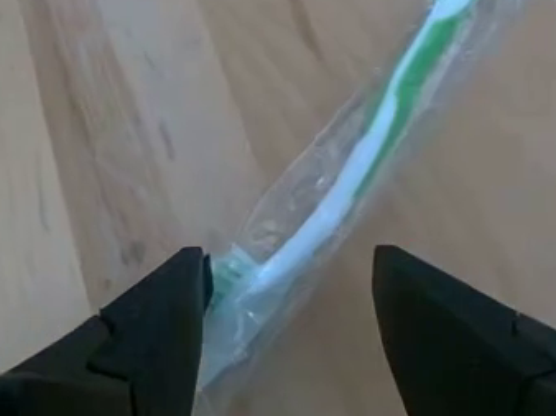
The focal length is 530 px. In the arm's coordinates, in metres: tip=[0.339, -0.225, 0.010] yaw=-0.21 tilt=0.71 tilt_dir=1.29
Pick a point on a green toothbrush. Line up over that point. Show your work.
Green toothbrush: at (413, 86)
Spot straight below the gripper: (280, 271)
Gap right in the picture ≈ 0.035 m
Gap up in the picture ≈ 0.046 m
Picture right, in the arm's axes = (cos(yaw), sin(yaw)) = (cos(-0.21), sin(-0.21)) = (0.978, -0.208)
Picture up, in the arm's axes = (-sin(yaw), cos(yaw)) = (0.208, 0.978)
Move = gap right * picture right + gap up * picture up = 0.035 * (0.978, -0.208) + 0.046 * (0.208, 0.978) = (0.044, 0.038) m
New position = tip + move = (0.339, -0.225) + (0.044, 0.038) = (0.383, -0.187) m
Distance to move = sqrt(0.044^2 + 0.038^2) = 0.058 m
Lined up before moving (within 0.02 m)? 0.058 >= 0.02, so no
